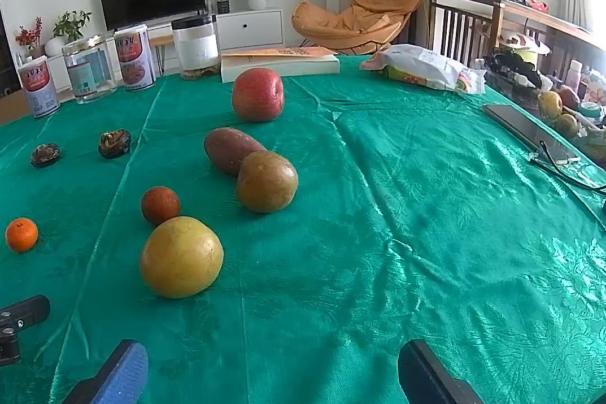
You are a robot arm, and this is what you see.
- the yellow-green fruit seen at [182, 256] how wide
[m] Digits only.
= 0.051
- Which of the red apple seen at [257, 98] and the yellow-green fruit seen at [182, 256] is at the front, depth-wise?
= yellow-green fruit
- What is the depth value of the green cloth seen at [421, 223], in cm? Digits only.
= 25.6
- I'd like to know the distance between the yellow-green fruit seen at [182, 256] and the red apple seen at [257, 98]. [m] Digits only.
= 0.244
